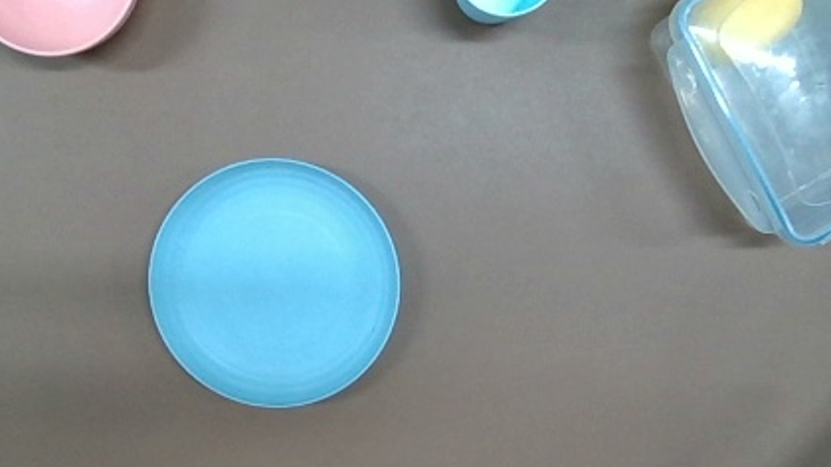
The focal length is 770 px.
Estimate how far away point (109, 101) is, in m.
0.607
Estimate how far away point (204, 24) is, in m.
0.597
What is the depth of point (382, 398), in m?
0.645
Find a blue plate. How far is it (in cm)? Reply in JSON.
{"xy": [274, 268], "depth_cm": 62.6}
